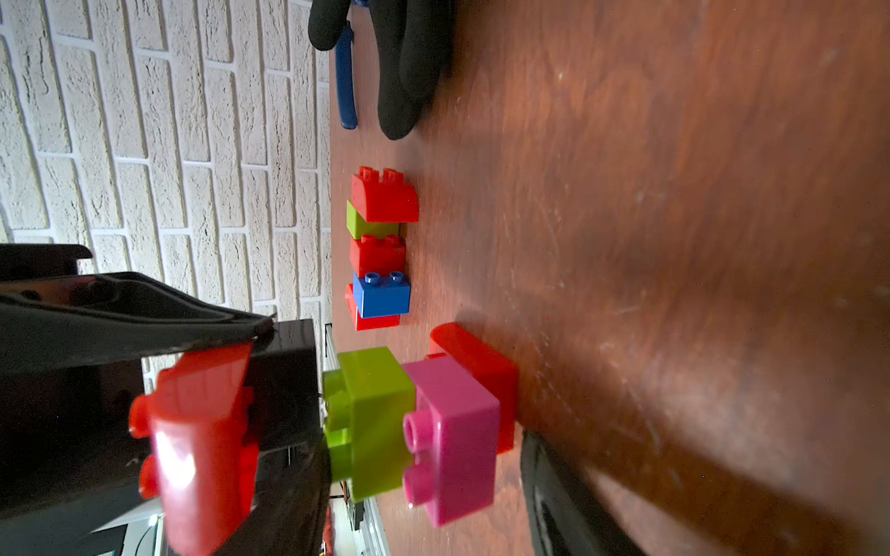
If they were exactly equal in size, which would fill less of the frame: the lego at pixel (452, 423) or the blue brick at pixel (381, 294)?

the blue brick

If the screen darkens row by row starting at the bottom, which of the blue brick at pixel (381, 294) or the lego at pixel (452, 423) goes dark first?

the lego

